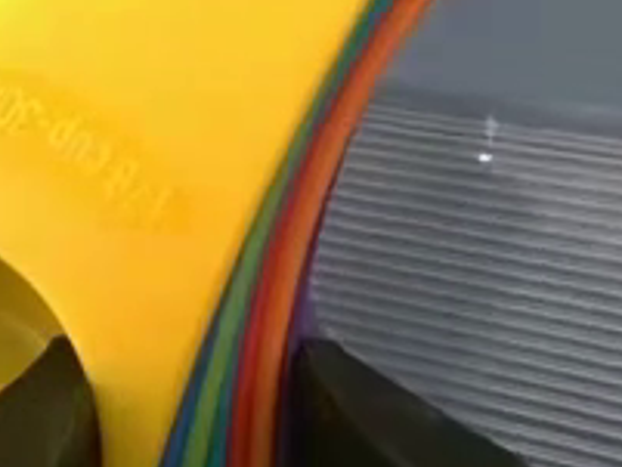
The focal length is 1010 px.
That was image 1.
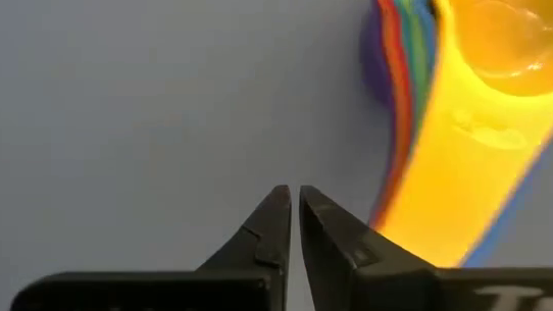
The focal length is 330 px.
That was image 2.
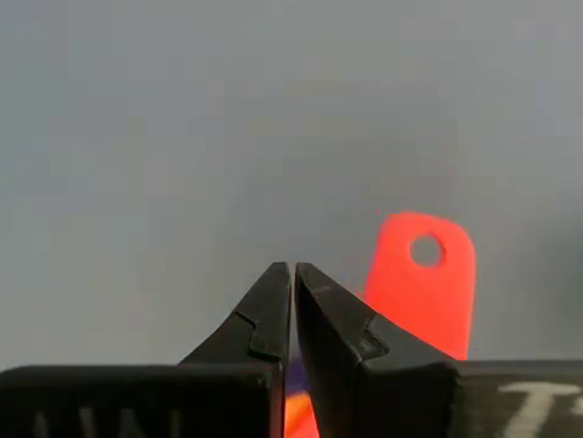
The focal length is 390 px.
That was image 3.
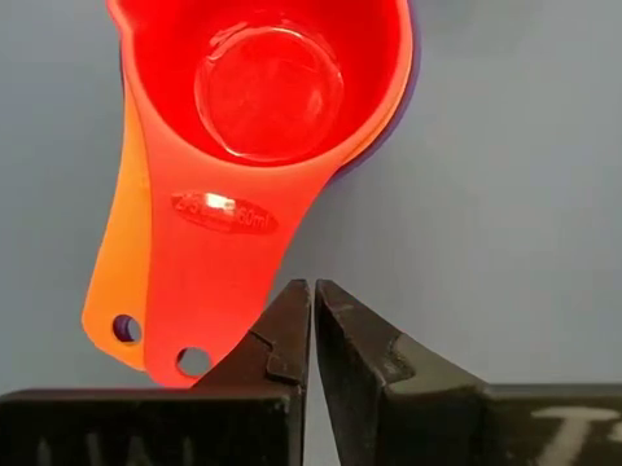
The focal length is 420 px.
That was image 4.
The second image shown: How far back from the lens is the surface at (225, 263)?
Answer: ~60 mm
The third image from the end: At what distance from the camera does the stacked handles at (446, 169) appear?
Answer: ~120 mm
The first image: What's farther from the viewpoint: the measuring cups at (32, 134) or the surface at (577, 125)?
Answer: The surface at (577, 125)
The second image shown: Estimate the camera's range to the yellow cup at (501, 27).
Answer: ~119 mm
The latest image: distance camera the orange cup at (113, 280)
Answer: ~123 mm
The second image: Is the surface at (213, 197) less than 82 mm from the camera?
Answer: No
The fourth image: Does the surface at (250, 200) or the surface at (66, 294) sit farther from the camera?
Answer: The surface at (66, 294)
